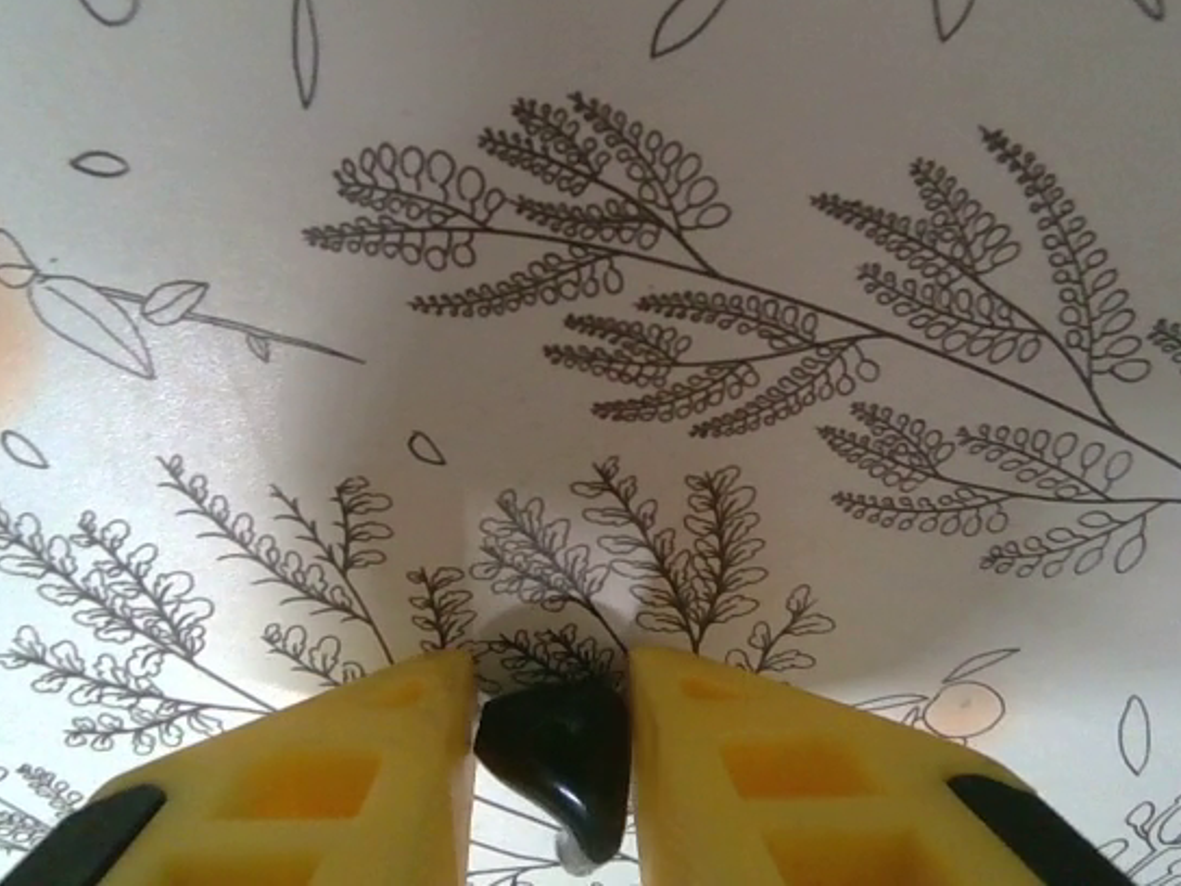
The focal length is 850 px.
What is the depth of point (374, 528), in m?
0.08
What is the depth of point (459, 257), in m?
0.07
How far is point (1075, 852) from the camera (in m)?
0.05
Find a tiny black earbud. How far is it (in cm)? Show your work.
Location: (559, 758)
Endpoints: (520, 689), (624, 819)
Apparent size = √((624 − 520)² + (819 − 689)²) = 166 px
True size ≈ 1.8 cm
Depth = focal length × true size ÷ apparent size = 850 × 1.8 ÷ 166 = 9.2 cm
